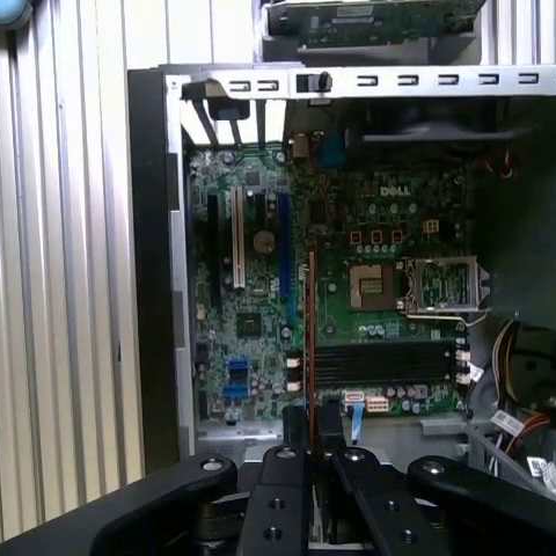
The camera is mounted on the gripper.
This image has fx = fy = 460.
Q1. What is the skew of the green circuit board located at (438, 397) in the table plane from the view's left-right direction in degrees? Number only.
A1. 0

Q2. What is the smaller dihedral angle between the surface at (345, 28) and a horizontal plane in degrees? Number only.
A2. 90

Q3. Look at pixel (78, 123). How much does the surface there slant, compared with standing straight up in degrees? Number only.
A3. 90

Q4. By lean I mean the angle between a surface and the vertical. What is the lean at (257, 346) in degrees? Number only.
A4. 87

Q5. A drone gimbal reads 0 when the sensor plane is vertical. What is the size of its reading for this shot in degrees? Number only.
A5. 88

